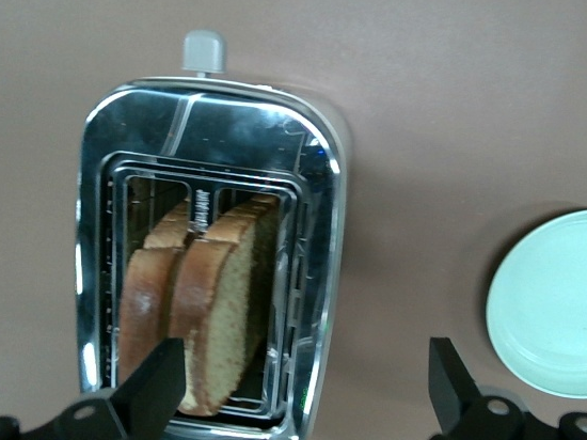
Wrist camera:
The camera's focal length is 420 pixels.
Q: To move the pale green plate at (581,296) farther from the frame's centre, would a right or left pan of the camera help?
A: left
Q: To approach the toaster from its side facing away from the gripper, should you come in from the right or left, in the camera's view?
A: left
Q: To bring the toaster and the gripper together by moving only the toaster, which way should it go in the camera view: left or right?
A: right
